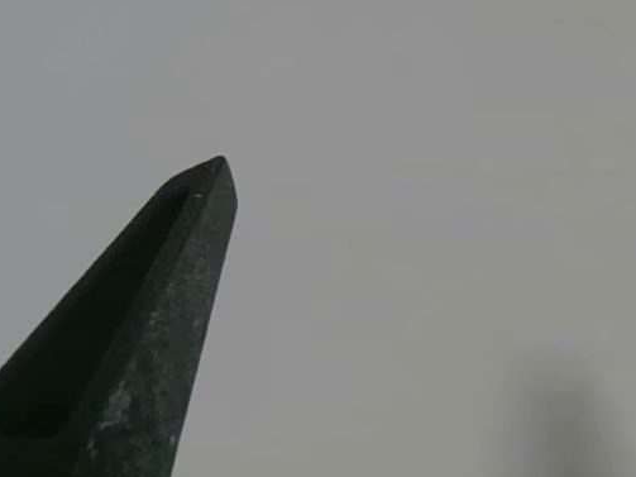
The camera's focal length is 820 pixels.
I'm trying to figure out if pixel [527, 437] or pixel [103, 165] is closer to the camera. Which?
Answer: Pixel [527, 437].
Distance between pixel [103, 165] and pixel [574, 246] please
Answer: 15.9 cm.
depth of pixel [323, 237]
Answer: 24.7 cm.
